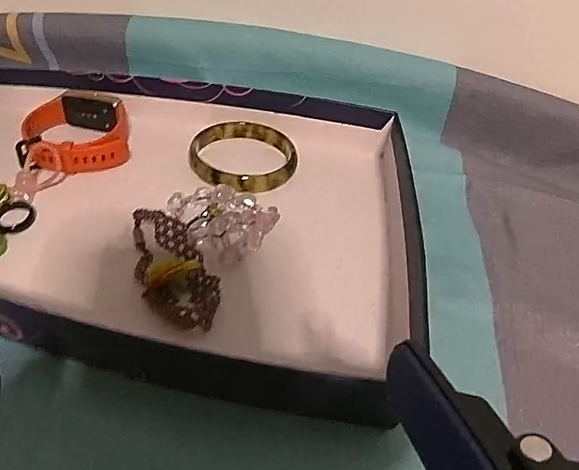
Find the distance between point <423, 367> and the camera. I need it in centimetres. 10.2 centimetres
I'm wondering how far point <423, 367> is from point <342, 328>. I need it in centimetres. 9.5 centimetres
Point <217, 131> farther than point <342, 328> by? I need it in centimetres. 8.5 centimetres
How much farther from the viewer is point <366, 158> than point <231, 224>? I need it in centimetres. 7.7 centimetres
